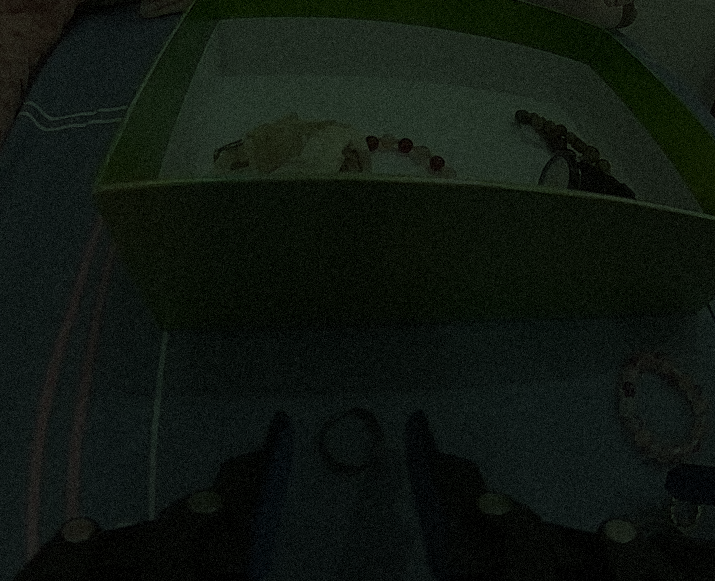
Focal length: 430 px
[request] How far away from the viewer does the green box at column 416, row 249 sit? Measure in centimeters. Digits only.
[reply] 12.0
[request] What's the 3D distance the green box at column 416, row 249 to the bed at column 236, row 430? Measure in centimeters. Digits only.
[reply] 8.0
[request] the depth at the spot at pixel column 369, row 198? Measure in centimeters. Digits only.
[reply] 10.1
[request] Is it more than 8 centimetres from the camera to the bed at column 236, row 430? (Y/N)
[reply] Y.
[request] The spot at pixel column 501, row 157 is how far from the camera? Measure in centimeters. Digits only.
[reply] 22.7
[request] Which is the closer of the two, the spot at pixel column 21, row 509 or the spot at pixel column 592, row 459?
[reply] spot at pixel column 21, row 509
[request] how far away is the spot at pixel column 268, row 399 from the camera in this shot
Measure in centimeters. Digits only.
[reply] 13.7
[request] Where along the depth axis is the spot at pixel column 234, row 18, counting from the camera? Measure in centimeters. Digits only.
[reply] 22.0
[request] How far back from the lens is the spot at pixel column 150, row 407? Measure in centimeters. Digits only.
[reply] 12.9
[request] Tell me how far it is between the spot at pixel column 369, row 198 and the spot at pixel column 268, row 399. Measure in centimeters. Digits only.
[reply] 7.5
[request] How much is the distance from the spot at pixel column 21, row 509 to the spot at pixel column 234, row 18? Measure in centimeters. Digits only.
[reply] 27.6
